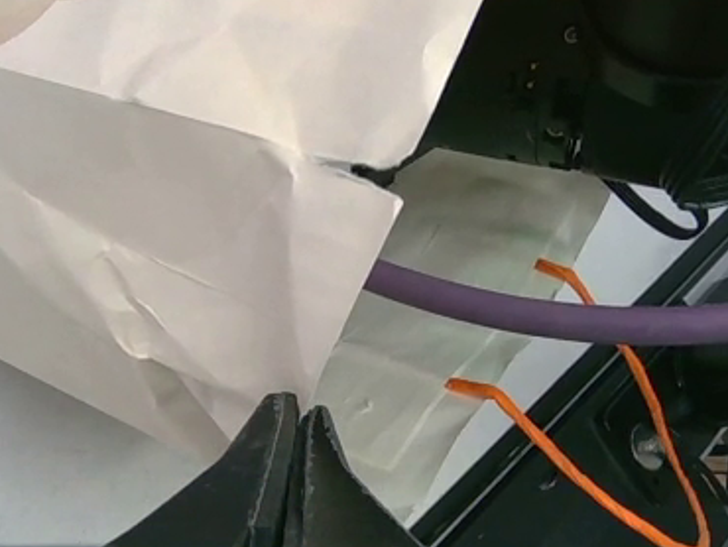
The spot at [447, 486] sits 41 centimeters from the camera.
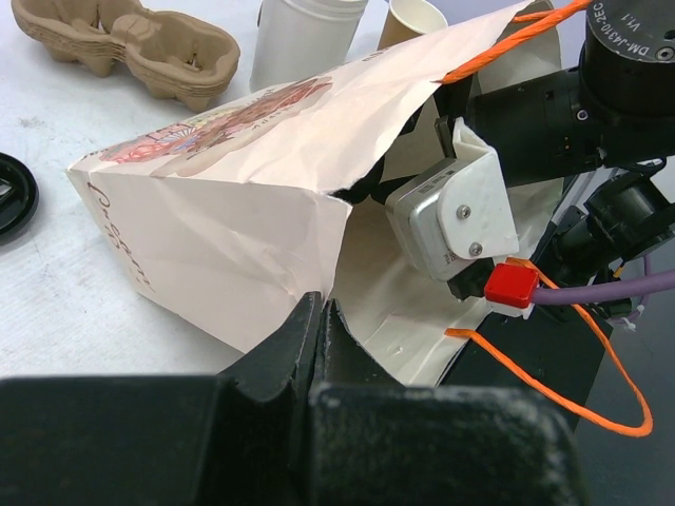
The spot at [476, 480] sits 3 centimeters from the camera.
